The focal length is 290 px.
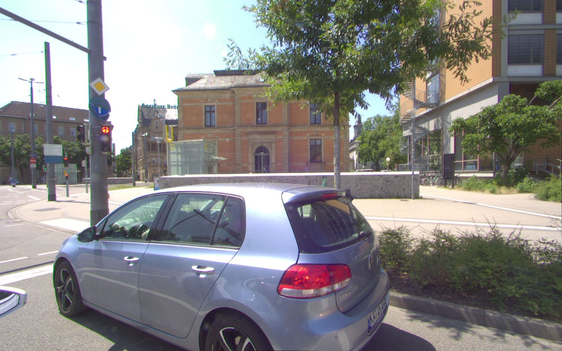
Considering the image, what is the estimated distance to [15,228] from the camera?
30.4 ft

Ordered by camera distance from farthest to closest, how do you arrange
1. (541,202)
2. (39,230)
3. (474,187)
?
(474,187), (541,202), (39,230)

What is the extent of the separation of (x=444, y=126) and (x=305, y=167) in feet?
47.6

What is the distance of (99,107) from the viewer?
9081 millimetres

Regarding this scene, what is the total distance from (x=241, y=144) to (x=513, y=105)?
24.2 meters

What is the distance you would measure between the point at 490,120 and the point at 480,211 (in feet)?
40.5

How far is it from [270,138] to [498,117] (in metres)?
20.7

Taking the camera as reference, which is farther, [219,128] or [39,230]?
[219,128]

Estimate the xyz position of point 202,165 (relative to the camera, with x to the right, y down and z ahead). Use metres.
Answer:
(-6.75, -1.25, 24.56)

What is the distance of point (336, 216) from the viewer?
2861mm

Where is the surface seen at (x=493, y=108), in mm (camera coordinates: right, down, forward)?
(13776, -4522, 18679)

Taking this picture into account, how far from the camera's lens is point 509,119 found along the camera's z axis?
56.4 ft

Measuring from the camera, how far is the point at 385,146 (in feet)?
223

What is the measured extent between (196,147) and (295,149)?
12.4 metres

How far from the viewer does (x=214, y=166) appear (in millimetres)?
26582

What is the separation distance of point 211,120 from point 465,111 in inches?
1016

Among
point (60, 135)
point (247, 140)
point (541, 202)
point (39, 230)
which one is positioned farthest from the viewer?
point (60, 135)

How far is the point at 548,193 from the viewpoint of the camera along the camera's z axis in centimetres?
1318

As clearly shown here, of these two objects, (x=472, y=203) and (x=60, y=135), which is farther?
(x=60, y=135)

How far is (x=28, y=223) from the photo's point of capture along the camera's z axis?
10316mm

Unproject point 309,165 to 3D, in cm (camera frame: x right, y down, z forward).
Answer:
(320, -166, 3304)

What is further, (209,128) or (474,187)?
(209,128)

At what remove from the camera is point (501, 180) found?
19.1m
